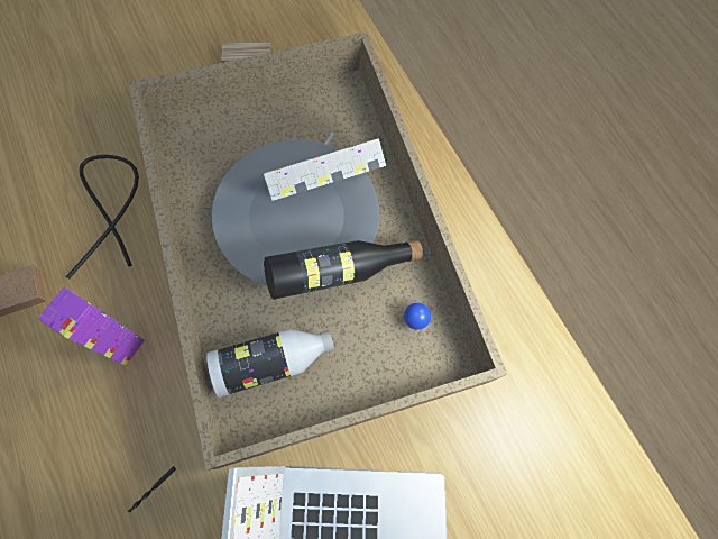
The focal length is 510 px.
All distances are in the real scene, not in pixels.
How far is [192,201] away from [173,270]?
0.529ft

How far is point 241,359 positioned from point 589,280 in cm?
143.8

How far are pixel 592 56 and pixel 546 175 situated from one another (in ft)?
2.02

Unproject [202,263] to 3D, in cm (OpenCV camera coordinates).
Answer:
(-24.2, -0.9, 77.6)

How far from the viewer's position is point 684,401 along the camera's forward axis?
163.7 centimetres

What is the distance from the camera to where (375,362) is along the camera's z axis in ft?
2.44

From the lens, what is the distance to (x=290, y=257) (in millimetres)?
687

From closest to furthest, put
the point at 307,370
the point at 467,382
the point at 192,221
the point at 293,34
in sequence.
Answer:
the point at 467,382 < the point at 307,370 < the point at 192,221 < the point at 293,34

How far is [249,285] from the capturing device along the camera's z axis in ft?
2.52

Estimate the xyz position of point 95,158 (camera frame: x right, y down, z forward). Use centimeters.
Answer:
(-43.6, -18.3, 82.4)

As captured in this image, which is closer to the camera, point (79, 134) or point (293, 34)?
point (79, 134)

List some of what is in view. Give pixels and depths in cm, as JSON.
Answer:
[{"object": "ball", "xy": [416, 316], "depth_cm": 73.1}, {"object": "plate", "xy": [290, 218], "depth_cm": 80.8}, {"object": "bottle", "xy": [333, 265], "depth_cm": 69.8}]

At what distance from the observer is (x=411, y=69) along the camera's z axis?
202.0 cm

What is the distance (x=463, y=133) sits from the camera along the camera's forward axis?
1932 millimetres

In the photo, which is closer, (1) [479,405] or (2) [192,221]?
(1) [479,405]

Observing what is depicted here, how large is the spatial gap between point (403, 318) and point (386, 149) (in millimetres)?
295

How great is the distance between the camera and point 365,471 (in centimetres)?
68.2

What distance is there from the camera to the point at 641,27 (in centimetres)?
217.5
